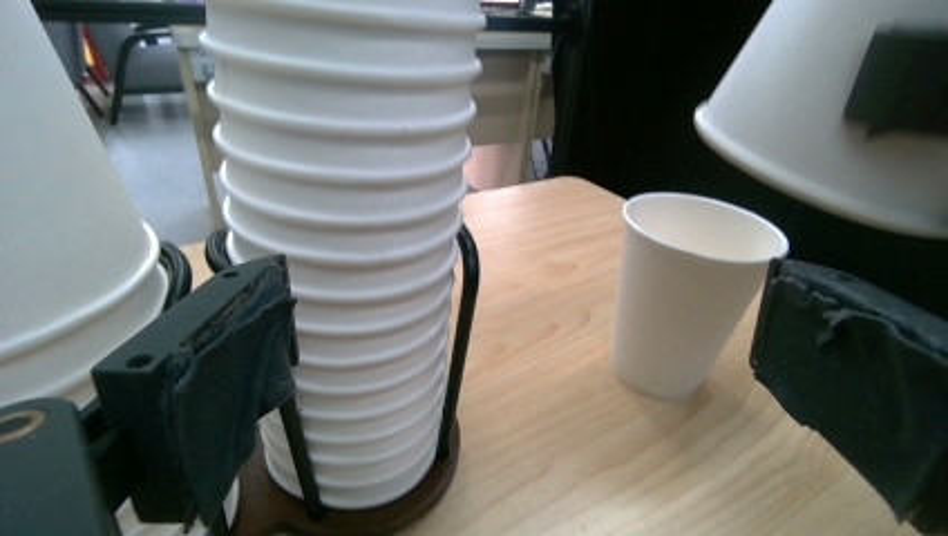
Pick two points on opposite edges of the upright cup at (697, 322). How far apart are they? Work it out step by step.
Real span ≈ 12.4 cm
Edges: (692, 394), (707, 198)
Apparent span = √((707 - 692)² + (394 - 198)²) = 197 px
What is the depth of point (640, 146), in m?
1.405
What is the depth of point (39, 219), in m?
0.113
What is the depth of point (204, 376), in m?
0.065
